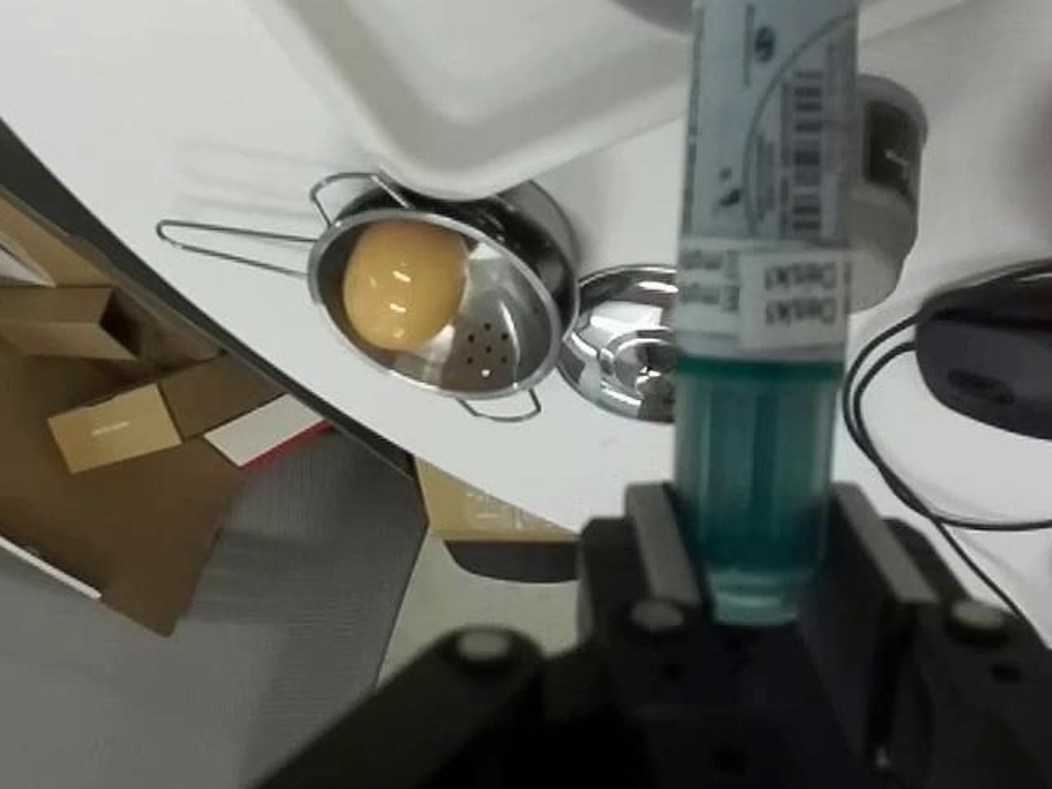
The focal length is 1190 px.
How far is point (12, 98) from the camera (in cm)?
45.8
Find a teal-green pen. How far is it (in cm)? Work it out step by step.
Pixel: (775, 4)
Endpoints: (682, 232), (849, 238)
Apparent size = sqrt((849 - 682)^2 + (238 - 232)^2) = 167 px
Real size ≈ 2.1 cm
Depth = focal length * real size / apparent size = 1190 * 2.1 / 167 = 15.0 cm
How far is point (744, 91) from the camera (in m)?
0.15
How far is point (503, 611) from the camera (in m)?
0.87
